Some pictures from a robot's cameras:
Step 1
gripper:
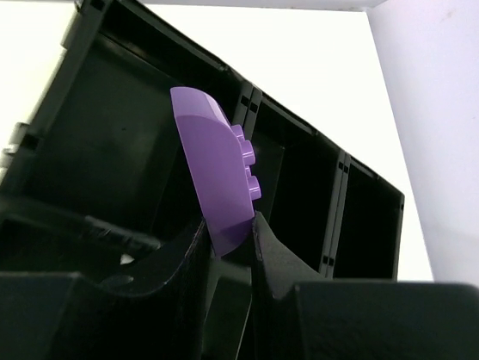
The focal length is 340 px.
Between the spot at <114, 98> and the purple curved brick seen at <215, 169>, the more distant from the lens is the spot at <114, 98>.
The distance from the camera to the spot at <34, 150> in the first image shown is 16.2 cm.
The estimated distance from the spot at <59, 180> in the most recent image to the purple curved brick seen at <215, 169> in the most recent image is 16.5 cm.
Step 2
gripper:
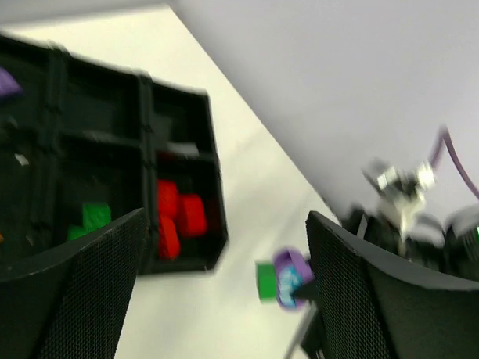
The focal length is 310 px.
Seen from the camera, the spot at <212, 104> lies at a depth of 67.4 cm.
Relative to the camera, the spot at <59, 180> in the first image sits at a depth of 23.3 cm.
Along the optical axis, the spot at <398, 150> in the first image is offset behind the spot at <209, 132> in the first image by 43.7 cm.
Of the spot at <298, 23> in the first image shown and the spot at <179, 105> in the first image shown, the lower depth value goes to the spot at <179, 105> in the first image shown.
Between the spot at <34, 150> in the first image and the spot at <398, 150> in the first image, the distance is 52.9 cm.
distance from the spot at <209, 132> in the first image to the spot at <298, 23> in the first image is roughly 36.7 cm
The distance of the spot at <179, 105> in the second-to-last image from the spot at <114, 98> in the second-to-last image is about 17.2 cm.
